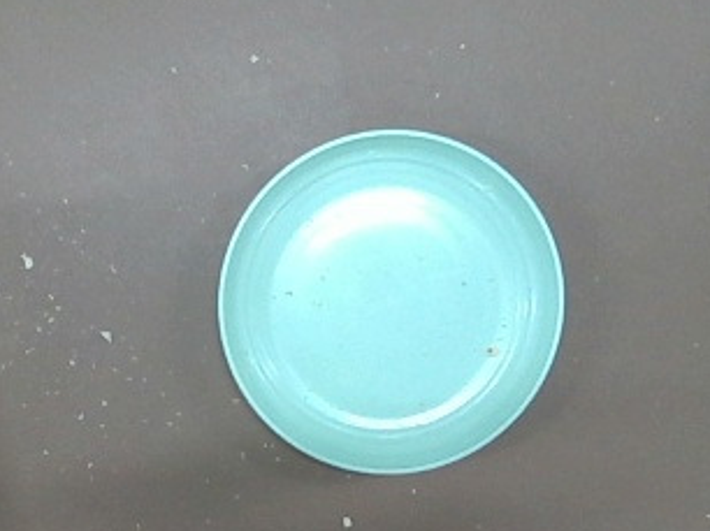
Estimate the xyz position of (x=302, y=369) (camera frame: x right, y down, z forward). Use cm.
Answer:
(-3.2, 6.4, 54.3)

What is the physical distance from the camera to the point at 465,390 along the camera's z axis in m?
0.551

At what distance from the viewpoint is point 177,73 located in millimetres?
542

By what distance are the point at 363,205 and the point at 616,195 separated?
0.497 feet

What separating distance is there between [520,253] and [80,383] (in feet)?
0.907

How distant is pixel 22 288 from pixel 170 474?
0.147 metres

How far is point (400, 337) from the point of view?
54.9 centimetres

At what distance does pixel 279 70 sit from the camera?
547 mm

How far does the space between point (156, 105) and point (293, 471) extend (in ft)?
0.780

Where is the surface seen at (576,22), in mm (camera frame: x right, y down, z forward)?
(127, -140, 562)

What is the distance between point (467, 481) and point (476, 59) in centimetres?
25.4

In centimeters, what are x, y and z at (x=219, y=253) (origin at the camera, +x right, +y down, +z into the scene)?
(-8.3, -0.7, 54.5)

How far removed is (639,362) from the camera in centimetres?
56.7

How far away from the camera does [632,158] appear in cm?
56.5

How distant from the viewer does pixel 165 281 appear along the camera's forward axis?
54.2cm

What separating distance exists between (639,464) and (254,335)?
251 mm

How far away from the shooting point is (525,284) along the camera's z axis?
54.6cm

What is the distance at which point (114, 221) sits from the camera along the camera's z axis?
0.539 meters
